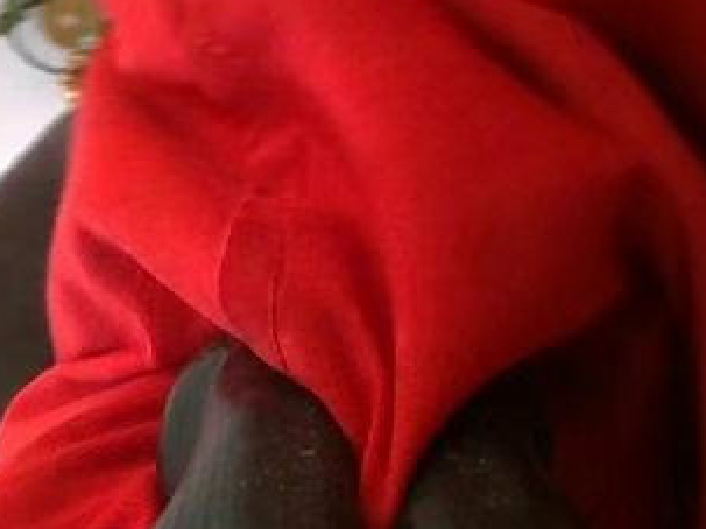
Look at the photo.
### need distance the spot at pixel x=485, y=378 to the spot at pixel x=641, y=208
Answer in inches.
0.8 inches

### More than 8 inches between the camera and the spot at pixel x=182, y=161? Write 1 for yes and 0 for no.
0

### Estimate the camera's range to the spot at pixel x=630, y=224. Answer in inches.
3.0 inches

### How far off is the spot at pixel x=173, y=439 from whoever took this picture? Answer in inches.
3.3 inches

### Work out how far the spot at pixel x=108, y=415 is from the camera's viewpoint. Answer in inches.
4.4 inches

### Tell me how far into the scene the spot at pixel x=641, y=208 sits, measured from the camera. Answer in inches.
3.0 inches

